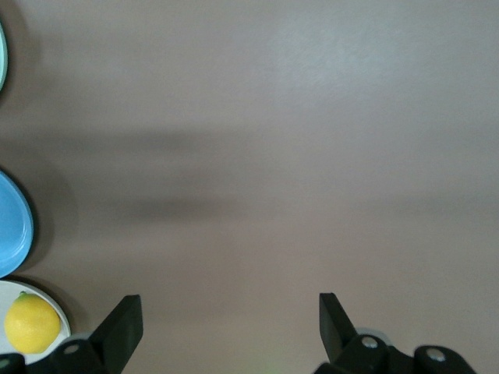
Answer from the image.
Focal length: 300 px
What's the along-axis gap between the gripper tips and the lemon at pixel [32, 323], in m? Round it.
0.26 meters.
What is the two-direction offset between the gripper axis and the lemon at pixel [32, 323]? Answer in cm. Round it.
Left 31 centimeters and down 17 centimeters.
